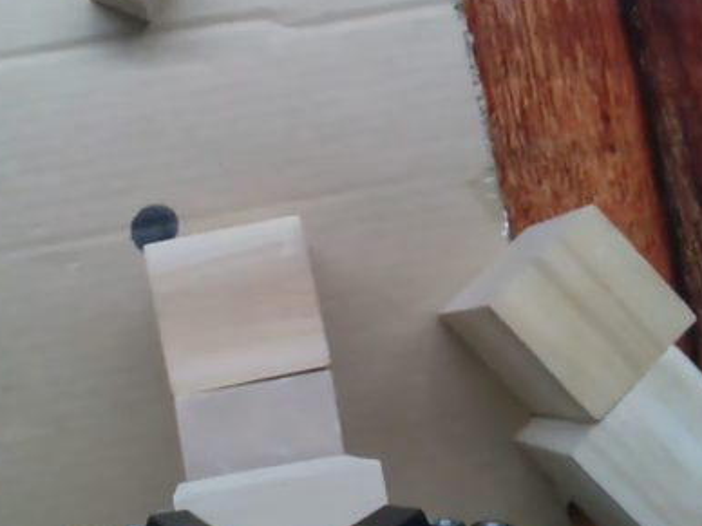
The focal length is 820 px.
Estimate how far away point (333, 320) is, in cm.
36.4
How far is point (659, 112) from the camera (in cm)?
37.9
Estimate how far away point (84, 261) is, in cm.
36.5
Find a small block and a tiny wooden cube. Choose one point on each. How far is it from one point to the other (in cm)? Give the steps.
Small block: pixel (659, 469), depth ≈ 30.7 cm
Tiny wooden cube: pixel (570, 317), depth ≈ 30.8 cm
Gap in the image plane ≈ 6.5 cm
Depth gap = 30.8 − 30.7 = 0.1 cm
Total distance = √(gap in the image plane² + depth gap²) = √(6.5² + 0.1²) = 6.5 cm
